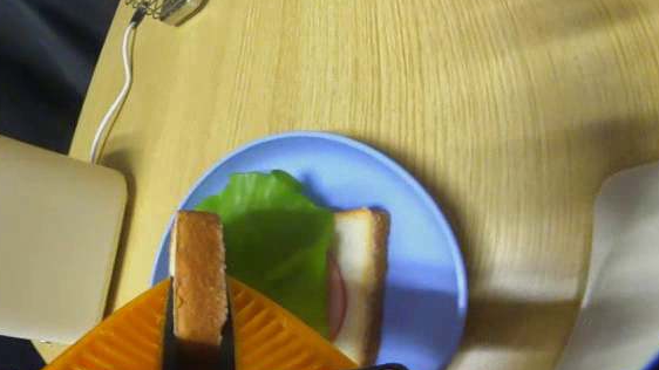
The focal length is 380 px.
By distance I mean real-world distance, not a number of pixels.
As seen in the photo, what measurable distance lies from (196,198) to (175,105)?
0.165 meters

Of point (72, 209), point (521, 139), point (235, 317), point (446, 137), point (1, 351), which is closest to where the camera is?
point (235, 317)

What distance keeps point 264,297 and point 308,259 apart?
53 millimetres

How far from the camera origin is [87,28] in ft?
2.593

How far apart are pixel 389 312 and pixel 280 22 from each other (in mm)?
252

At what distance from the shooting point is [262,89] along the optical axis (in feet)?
0.925

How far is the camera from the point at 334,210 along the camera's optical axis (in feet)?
0.660

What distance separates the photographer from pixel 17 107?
69.8cm

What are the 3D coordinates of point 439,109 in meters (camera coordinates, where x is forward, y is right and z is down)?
(0.195, 0.060, -0.042)

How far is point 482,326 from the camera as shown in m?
0.156

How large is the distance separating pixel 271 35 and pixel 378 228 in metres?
0.207

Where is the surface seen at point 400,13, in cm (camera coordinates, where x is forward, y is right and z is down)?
(21.7, 5.2, -11.7)

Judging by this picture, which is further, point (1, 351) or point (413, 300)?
point (1, 351)

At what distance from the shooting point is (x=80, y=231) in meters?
0.294

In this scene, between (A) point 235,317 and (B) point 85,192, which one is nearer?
(A) point 235,317

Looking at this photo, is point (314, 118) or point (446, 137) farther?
point (314, 118)

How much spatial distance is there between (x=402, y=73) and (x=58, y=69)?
38.77 inches

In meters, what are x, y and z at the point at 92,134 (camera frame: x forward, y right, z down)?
(0.484, -0.347, -0.080)

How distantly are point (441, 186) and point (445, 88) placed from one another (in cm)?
5.8

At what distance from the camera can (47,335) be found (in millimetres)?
265

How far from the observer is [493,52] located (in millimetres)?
179

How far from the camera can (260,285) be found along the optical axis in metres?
0.187

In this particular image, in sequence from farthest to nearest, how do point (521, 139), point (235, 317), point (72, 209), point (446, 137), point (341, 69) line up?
point (72, 209) > point (341, 69) > point (446, 137) > point (521, 139) > point (235, 317)
